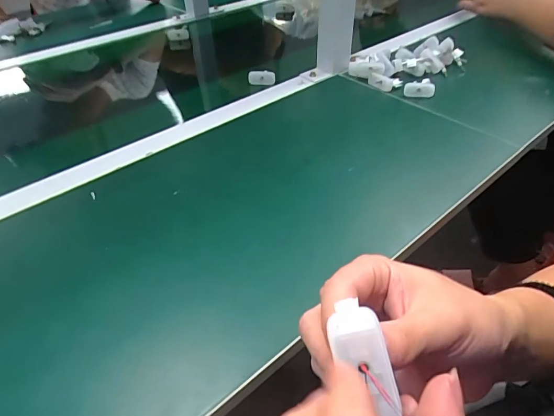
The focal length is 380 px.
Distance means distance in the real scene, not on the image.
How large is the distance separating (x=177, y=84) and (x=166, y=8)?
0.331 metres

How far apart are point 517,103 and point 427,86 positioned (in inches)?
5.87

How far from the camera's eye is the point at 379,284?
207mm

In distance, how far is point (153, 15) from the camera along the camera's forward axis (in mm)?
1017

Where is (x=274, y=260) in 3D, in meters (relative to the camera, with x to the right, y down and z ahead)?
(-0.004, 0.080, 0.588)

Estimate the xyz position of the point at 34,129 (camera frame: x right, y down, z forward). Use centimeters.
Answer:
(-69.7, -22.7, 110.7)

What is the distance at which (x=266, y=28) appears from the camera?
3.515 feet

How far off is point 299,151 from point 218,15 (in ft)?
1.618

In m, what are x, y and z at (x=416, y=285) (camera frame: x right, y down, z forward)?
(0.075, 0.042, 0.209)

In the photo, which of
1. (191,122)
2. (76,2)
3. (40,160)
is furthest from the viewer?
(40,160)

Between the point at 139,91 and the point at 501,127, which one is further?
the point at 139,91

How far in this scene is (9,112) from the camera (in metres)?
1.048

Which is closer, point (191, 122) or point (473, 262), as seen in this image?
point (191, 122)

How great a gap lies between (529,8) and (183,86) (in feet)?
3.198

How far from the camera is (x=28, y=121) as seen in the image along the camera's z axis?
1081mm

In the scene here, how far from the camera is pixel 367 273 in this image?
204mm

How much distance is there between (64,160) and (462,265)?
1.253m

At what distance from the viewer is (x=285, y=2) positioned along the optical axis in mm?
948

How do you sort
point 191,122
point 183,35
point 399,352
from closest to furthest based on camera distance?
point 399,352 → point 191,122 → point 183,35

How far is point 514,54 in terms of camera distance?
2.129 ft

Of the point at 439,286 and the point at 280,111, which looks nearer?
the point at 439,286

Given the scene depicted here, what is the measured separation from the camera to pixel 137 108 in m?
1.196

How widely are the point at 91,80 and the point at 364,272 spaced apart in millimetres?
898
